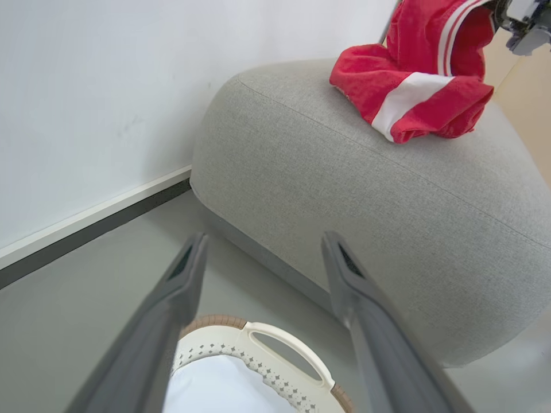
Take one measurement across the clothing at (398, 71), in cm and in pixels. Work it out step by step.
True span ~ 18.3 cm
Edges: (332, 71), (484, 71)
Apparent span = 484 - 332 = 152 px
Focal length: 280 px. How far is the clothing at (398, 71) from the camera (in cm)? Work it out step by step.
Depth = focal length * true span / apparent span = 280 * 18.3 / 152 = 33.7 cm
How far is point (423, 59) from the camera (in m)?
0.343
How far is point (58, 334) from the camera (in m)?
0.386
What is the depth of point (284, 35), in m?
0.681
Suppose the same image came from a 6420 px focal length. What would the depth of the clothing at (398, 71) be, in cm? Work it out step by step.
Depth = focal length * true span / apparent span = 6420 * 18.3 / 152 = 772.9 cm
